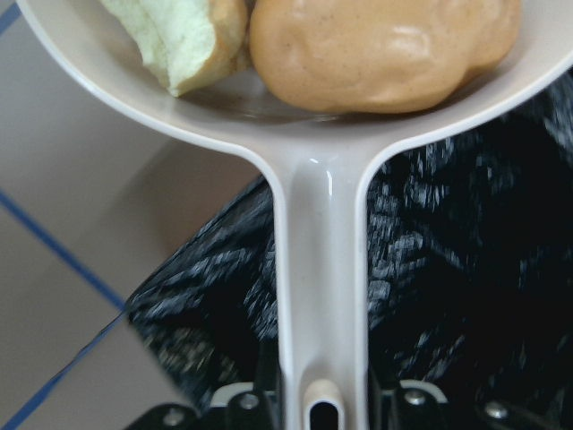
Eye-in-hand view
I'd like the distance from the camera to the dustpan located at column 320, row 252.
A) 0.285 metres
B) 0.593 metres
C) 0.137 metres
C) 0.137 metres
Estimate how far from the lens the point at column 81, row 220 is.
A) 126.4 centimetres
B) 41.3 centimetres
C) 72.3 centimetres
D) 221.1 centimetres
B) 41.3 centimetres
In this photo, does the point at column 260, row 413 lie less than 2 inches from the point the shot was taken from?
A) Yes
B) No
B) No
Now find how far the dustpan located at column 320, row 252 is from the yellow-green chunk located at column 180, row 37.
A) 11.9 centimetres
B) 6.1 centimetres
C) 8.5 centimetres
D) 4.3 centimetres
C) 8.5 centimetres
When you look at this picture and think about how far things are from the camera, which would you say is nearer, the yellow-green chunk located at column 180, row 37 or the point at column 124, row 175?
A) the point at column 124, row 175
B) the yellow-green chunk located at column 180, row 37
B) the yellow-green chunk located at column 180, row 37
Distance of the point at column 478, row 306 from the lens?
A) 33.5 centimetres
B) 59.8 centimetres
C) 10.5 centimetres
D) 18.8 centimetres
A) 33.5 centimetres
